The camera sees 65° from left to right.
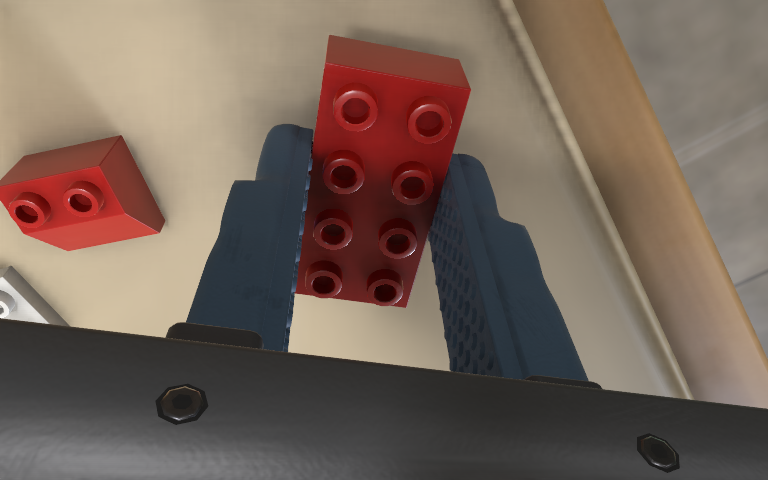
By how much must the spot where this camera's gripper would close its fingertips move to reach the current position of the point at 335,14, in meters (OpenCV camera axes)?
(-0.010, -0.043, 0.008)

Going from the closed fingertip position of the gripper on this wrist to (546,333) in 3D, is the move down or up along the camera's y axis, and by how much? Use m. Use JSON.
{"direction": "down", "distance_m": 0.032}

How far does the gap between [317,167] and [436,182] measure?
0.092ft

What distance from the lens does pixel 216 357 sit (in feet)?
0.21

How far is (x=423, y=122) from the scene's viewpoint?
0.433ft

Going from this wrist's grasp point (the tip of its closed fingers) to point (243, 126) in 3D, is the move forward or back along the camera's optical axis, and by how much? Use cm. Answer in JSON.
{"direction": "forward", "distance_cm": 2.6}

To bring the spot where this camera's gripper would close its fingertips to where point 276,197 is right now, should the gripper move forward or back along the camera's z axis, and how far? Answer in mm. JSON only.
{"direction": "back", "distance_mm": 38}

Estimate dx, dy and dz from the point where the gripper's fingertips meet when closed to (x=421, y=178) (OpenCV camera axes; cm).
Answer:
(1.1, 0.3, -1.6)

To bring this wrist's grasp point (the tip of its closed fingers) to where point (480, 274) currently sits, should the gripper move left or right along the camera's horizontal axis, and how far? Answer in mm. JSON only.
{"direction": "right", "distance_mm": 20}

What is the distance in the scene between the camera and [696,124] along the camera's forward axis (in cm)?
113.4

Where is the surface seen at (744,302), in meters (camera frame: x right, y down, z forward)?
(0.842, 0.146, 1.405)

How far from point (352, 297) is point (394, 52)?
0.06 m

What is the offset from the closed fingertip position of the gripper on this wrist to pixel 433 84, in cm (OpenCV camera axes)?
(1.3, -1.7, -2.4)

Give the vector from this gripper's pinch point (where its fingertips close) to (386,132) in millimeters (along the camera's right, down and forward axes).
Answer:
(4, -7, -18)

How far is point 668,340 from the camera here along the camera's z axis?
0.792 ft

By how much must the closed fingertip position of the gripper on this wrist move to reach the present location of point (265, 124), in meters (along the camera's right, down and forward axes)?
(-0.032, -0.018, 0.025)

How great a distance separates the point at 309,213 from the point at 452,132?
0.04m

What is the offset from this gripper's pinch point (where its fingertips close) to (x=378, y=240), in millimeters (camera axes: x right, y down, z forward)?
(2, 17, -5)

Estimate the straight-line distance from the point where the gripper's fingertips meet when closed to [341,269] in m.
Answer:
0.03

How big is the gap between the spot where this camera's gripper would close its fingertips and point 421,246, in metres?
0.02
